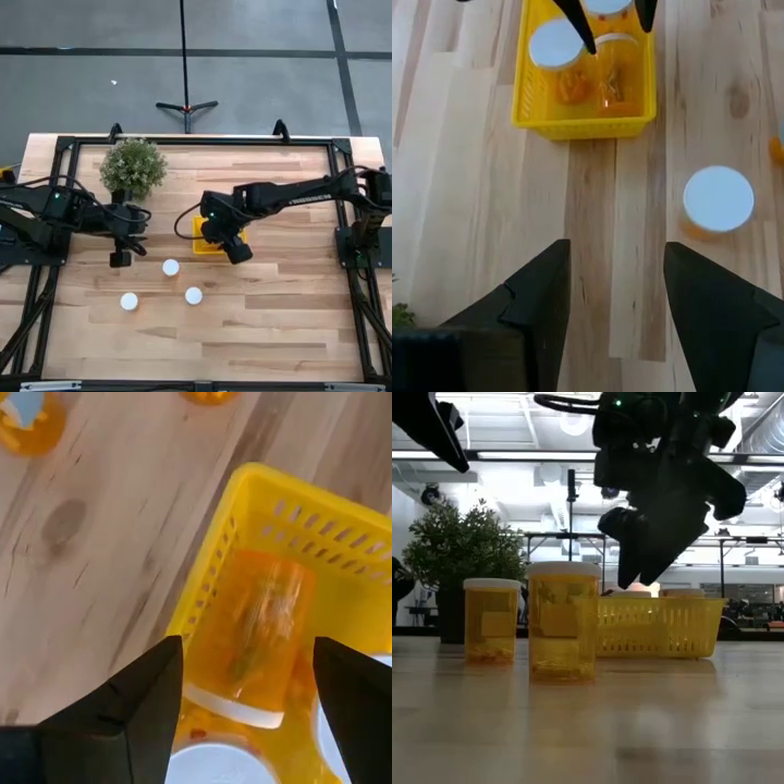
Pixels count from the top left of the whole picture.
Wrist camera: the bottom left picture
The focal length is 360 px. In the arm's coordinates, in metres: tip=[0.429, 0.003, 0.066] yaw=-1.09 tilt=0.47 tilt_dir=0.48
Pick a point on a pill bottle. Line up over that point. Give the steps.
Pill bottle: at (248, 625)
Spot straight below the gripper: (245, 643)
Gap right in the picture ≈ 0.001 m
Gap up in the picture ≈ 0.007 m
Picture right, in the arm's axes = (cos(yaw), sin(yaw)) = (cos(-1.09), sin(-1.09)) = (0.462, -0.887)
Picture up, in the arm's axes = (-sin(yaw), cos(yaw)) = (0.887, 0.462)
Move = gap right · picture right + gap up · picture up = 0.001 · (0.462, -0.887) + 0.007 · (0.887, 0.462) = (0.007, 0.002) m
New position = tip + move = (0.429, 0.003) + (0.007, 0.002) = (0.436, 0.005) m
Length of the move = √(0.007² + 0.002²) = 0.007 m
Lined up before the move (within 0.02 m)? 0.007 < 0.02, so yes
